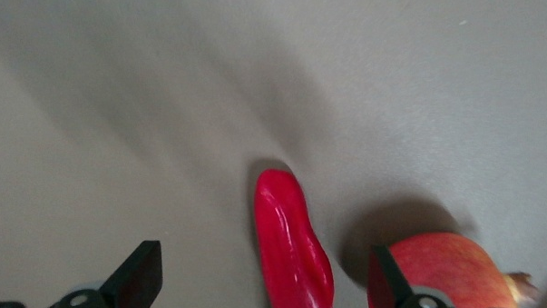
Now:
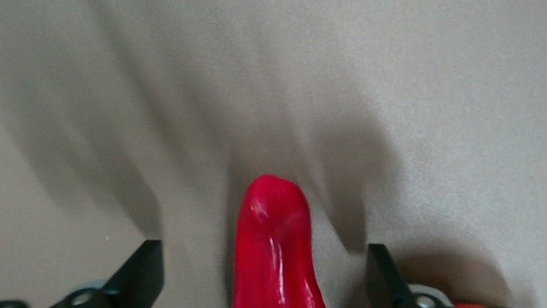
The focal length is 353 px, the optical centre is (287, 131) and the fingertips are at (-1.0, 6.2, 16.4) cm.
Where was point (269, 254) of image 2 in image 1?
[278, 221]
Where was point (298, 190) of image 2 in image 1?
[291, 176]
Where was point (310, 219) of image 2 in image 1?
[303, 194]
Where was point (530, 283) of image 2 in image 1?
[468, 212]
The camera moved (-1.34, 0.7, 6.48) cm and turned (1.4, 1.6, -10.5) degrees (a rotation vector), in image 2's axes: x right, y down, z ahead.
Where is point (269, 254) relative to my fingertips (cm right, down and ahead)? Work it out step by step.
Match in image 1: (278, 221)
Lens distortion: small
Without the rotation = (278, 221) rotated by (-1.4, -1.6, 10.5) degrees = (251, 226)
Shift in y = 226 - 254 = -28 px
Pixels from centre = 226 - 131 = 95 px
Depth = (focal length × move down - pixels from centre × move ahead) / shift = (353 × 0.7 - 95 × 6.48) / (-28) = (247.1 - 615.6) / (-28) = -368.5 / (-28) = 13.2 cm
Right of the camera = (x - centre x) × depth / focal length = (269 - 287) × 13.2 / 353 = -0.7 cm
Down from the camera = (y - centre y) × depth / focal length = (254 - 131) × 13.2 / 353 = 4.6 cm
From the fingertips = (right, down, depth) - fingertips = (-0.7, 4.6, 13.2) - (-1.0, 6.2, 16.4) = (0.3, -1.6, -3.2) cm
If I closed now, would that point be between the fingertips? no
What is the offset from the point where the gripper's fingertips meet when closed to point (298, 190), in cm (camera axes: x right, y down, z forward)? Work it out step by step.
Match in image 1: (291, 176)
Lens distortion: small
Without the rotation = (291, 176) rotated by (-1.4, -1.6, 10.5) degrees = (272, 184)
Shift in x = 272 - 298 = -26 px
Pixels from centre = 272 - 287 = -15 px
Depth = (focal length × move right - pixels from centre × move ahead) / shift = (353 × (-1.34) - (-15) × 6.48) / (-26) = (-473.02 - (-97.2)) / (-26) = -375.82 / (-26) = 14.5 cm
Right of the camera = (x - centre x) × depth / focal length = (298 - 287) × 14.5 / 353 = 0.5 cm
Down from the camera = (y - centre y) × depth / focal length = (190 - 131) × 14.5 / 353 = 2.4 cm
From the fingertips = (right, down, depth) - fingertips = (0.5, 2.4, 14.5) - (-1.0, 6.2, 16.4) = (1.5, -3.8, -1.9) cm
If I closed now, would that point be between the fingertips? no
